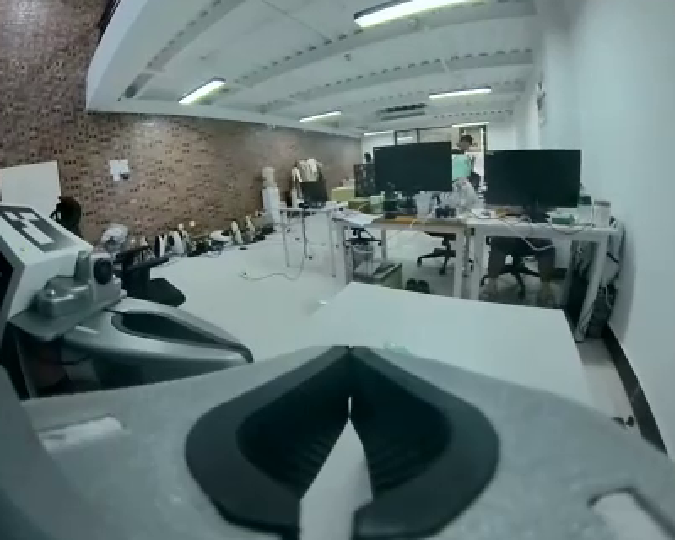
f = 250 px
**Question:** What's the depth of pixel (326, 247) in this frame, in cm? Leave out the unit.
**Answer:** 376.4

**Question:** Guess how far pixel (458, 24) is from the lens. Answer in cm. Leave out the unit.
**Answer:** 180.5

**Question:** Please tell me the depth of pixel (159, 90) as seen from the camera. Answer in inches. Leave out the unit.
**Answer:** 124.5

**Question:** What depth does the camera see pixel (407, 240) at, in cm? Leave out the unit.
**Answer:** 373.4

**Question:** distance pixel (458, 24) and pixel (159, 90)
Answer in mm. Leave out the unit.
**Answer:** 4648

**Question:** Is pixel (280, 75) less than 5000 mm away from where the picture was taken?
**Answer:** Yes.

